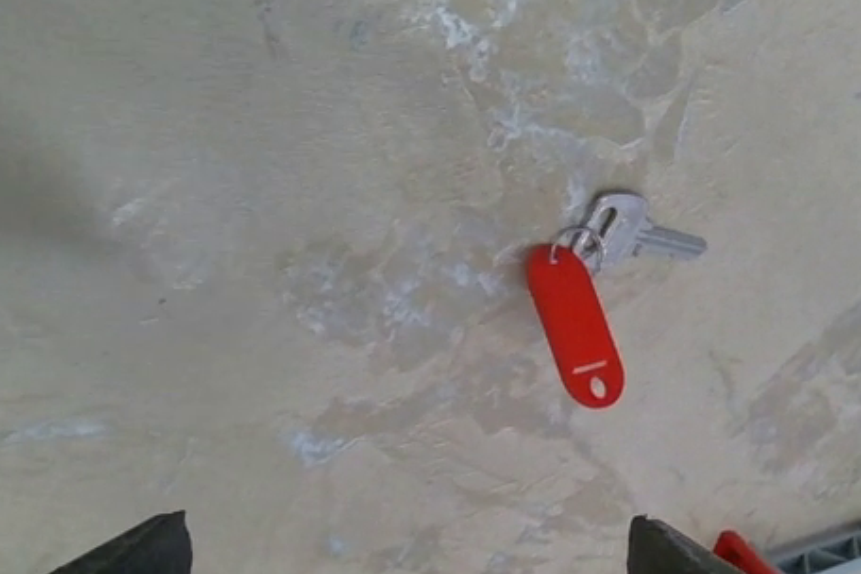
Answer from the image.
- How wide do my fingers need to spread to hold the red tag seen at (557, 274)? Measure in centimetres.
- ~1.7 centimetres
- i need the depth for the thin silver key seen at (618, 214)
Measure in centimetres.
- ~23.9 centimetres
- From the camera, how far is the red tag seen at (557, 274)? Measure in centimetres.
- ~23.1 centimetres
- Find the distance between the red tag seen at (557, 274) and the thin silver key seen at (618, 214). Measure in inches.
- ~1.1 inches
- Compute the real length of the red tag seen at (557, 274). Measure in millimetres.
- ~50 millimetres
